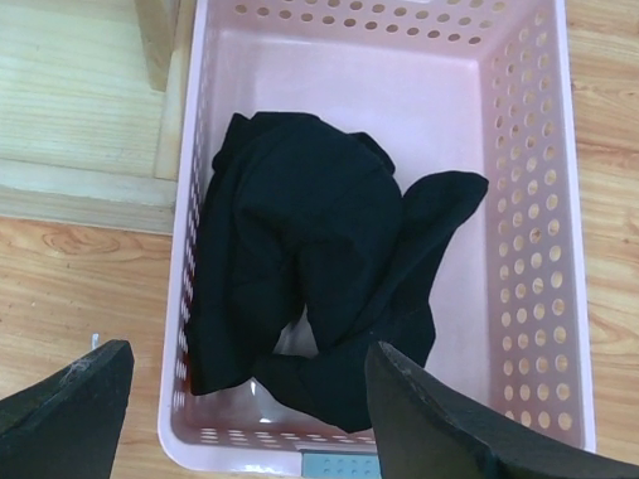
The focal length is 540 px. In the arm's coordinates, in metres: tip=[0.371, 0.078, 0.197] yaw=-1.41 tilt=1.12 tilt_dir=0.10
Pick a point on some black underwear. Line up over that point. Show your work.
Black underwear: pixel (314, 262)
Going straight down, the gripper lands at: (226, 385)
Gap right in the image: about 0.041 m
Gap up in the image: about 0.059 m
Image right, in the arm's axes = (cos(yaw), sin(yaw)) = (cos(-1.41), sin(-1.41)) = (0.160, -0.987)
Image up, in the arm's axes = (-sin(yaw), cos(yaw)) = (0.987, 0.160)
Move = gap right * image right + gap up * image up = 0.041 * (0.160, -0.987) + 0.059 * (0.987, 0.160) = (0.065, -0.031) m
Goal = tip + move = (0.371, 0.078) + (0.065, -0.031) = (0.436, 0.047) m
Distance to move = sqrt(0.065^2 + (-0.031)^2) = 0.072 m
Already lined up (within 0.02 m)? 0.072 >= 0.02, so no
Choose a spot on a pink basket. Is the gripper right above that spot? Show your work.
Pink basket: pixel (535, 212)
Going straight down, the gripper lands at: (226, 385)
Gap right in the image: about 0.177 m
Gap up in the image: about 0.101 m
Image right, in the arm's axes = (cos(yaw), sin(yaw)) = (cos(-1.41), sin(-1.41)) = (0.160, -0.987)
Image up, in the arm's axes = (-sin(yaw), cos(yaw)) = (0.987, 0.160)
Move = gap right * image right + gap up * image up = 0.177 * (0.160, -0.987) + 0.101 * (0.987, 0.160) = (0.128, -0.159) m
Goal = tip + move = (0.371, 0.078) + (0.128, -0.159) = (0.499, -0.081) m
Distance to move = sqrt(0.128^2 + (-0.159)^2) = 0.204 m
Lined up (within 0.02 m)? 0.204 >= 0.02, so no
